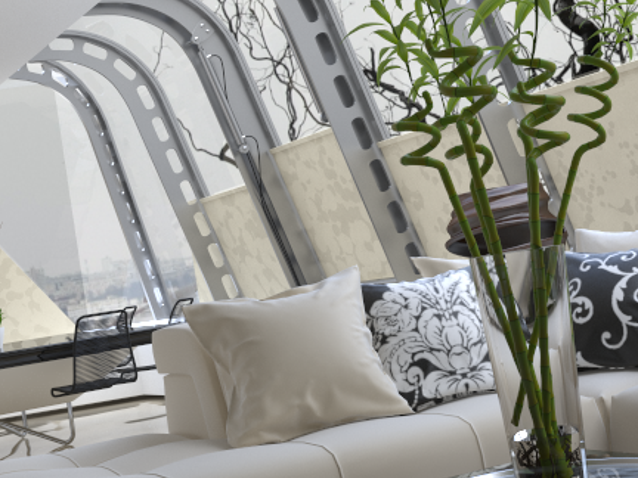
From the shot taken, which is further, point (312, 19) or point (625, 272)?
point (312, 19)

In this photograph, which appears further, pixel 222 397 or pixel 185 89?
pixel 185 89

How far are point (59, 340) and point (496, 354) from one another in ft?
22.8

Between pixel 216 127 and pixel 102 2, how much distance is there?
1.63 metres

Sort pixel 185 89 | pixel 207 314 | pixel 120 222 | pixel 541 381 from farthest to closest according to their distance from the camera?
pixel 120 222 → pixel 185 89 → pixel 207 314 → pixel 541 381

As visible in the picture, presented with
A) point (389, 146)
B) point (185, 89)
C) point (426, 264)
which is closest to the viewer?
point (426, 264)

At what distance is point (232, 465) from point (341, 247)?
19.6 ft

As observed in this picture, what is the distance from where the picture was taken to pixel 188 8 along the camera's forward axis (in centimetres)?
962

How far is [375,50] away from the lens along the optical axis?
8205mm

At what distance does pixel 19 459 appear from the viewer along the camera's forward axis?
4.33 meters

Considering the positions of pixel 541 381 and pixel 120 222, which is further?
pixel 120 222

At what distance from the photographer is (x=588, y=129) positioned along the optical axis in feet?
22.2

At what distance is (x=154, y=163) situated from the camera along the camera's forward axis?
11.1 m

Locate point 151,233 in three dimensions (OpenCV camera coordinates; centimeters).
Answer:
(-163, -5, 1272)

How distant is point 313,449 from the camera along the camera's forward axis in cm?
366

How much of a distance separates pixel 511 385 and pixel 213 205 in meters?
8.45

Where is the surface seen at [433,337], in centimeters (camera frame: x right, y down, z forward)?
(37, 31, 421)

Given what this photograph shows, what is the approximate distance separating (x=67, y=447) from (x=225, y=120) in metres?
2.65

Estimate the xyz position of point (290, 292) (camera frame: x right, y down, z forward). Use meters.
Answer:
(-0.09, 0.18, 4.28)

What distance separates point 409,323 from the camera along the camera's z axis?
424cm

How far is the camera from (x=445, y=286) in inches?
172

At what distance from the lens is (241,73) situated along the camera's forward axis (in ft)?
32.0

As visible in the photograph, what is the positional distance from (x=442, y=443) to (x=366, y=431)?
220mm
